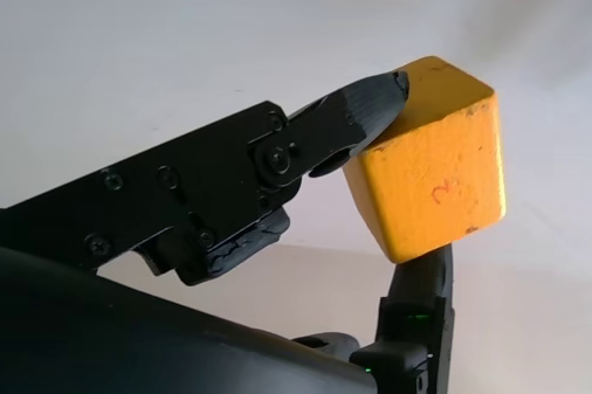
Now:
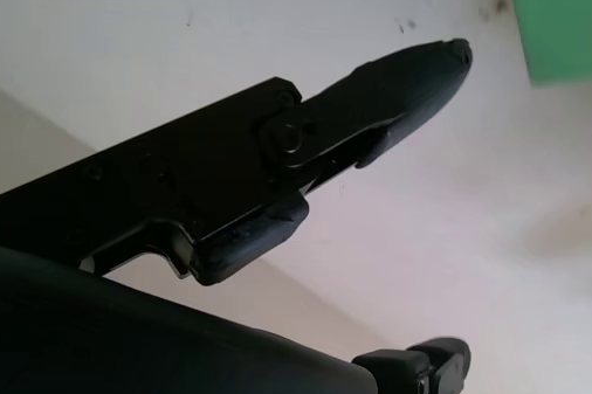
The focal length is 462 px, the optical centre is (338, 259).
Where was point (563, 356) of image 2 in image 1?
[568, 190]
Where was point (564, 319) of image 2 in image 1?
[558, 144]
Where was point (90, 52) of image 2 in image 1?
out of view
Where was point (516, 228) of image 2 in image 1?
[466, 45]
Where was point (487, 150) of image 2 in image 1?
out of view
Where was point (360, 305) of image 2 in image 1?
[337, 236]
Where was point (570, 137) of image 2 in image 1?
out of view
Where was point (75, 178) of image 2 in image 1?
on the gripper
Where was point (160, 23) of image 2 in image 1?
out of view
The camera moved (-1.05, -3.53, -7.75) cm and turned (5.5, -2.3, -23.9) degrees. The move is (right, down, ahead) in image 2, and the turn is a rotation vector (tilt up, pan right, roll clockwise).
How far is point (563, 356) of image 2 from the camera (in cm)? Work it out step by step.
Same point in image 1: (568, 190)
Lens distortion: small
Corrected for the turn = (568, 190) rotated by (-5.5, 2.3, 23.9) degrees = (591, 337)
Shift in x = 591 - 563 = 28 px
Pixels from centre = 591 - 338 = 253 px
Depth = (focal length * move right - pixels from centre * move ahead) / shift = (462 * (-1.05) - 253 * (-7.75)) / 28 = (-485.1 - (-1960.75)) / 28 = 1475.65 / 28 = 52.7 cm
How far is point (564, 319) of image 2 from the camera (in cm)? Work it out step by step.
Same point in image 1: (558, 144)
Lens distortion: small
Corrected for the turn = (558, 144) rotated by (-5.5, 2.3, 23.9) degrees = (598, 290)
Shift in x = 598 - 564 = 34 px
Pixels from centre = 598 - 338 = 260 px
Depth = (focal length * move right - pixels from centre * move ahead) / shift = (462 * (-1.05) - 260 * (-7.75)) / 34 = (-485.1 - (-2015)) / 34 = 1529.9 / 34 = 45.0 cm
